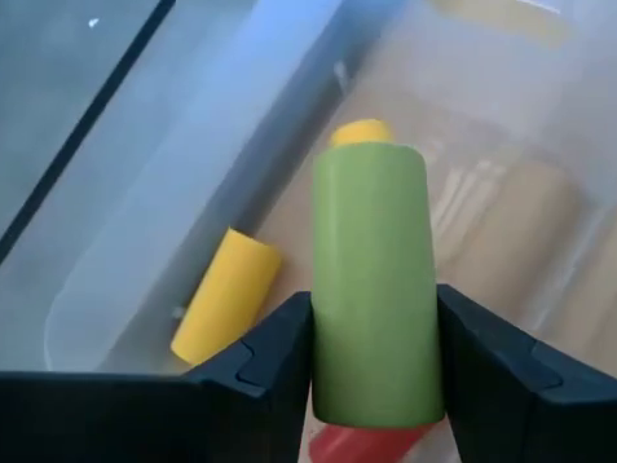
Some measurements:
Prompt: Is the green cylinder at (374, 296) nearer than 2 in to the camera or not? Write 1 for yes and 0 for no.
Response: 0

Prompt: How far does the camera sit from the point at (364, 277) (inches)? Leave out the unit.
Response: 3.4

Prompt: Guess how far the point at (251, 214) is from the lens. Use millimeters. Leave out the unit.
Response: 218

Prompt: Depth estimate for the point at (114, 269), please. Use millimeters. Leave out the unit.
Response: 204

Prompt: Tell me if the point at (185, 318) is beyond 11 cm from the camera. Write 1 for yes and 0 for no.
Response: 1

